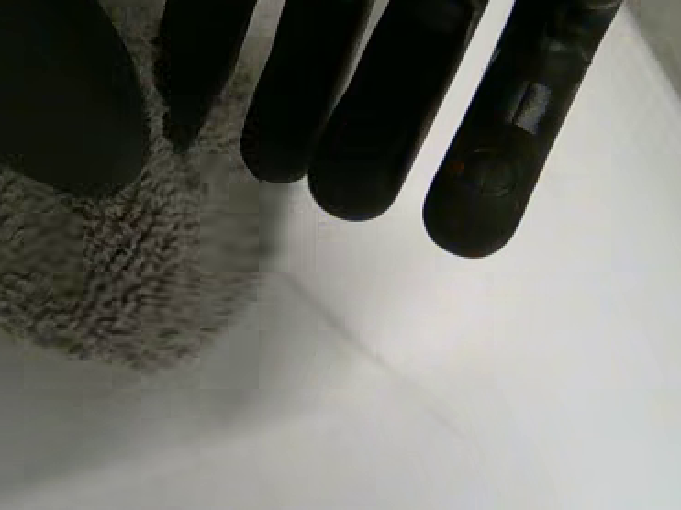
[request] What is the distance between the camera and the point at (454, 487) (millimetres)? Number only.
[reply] 216
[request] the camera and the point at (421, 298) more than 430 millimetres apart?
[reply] no
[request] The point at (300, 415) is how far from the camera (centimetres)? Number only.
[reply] 18.8
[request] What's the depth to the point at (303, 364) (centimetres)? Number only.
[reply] 19.7
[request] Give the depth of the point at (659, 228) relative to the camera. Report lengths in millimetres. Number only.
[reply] 431
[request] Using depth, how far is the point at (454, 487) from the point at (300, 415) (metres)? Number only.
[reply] 0.057
